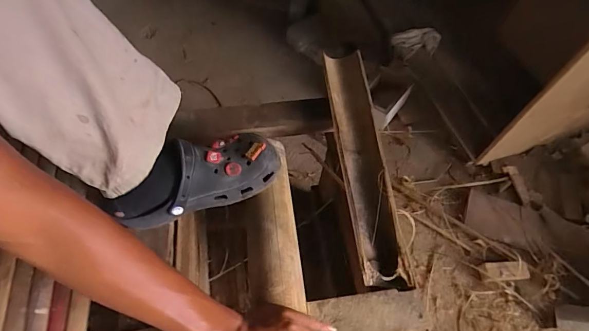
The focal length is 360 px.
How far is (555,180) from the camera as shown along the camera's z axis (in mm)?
1125

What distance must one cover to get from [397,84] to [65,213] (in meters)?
1.044

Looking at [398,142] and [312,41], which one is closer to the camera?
[398,142]

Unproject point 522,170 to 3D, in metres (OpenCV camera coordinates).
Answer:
(0.740, 0.016, 1.181)

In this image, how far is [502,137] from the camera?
1001 mm

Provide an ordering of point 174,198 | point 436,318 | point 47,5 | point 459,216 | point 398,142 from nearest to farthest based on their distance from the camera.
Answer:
point 47,5 → point 174,198 → point 436,318 → point 459,216 → point 398,142

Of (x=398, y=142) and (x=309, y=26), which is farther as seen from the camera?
(x=309, y=26)

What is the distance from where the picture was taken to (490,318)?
3.071ft

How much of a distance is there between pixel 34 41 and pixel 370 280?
0.488 m

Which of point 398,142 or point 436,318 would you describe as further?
point 398,142

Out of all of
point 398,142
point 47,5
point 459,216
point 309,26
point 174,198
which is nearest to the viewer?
point 47,5

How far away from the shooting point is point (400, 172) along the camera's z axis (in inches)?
45.08

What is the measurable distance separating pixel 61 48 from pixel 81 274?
22.2 centimetres

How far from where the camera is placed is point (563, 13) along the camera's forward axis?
1.442 m

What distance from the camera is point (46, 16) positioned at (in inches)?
13.65

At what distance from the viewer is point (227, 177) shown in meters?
0.518

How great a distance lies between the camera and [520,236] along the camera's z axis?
1024 millimetres

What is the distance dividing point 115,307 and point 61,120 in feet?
0.683

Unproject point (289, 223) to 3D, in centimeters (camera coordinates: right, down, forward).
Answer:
(-0.8, 8.5, 53.2)

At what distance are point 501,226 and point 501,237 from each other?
1.35 inches

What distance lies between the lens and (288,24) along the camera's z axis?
1357mm

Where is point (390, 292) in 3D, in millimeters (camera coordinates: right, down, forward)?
(135, 178, 511)

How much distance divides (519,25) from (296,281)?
163.8 cm
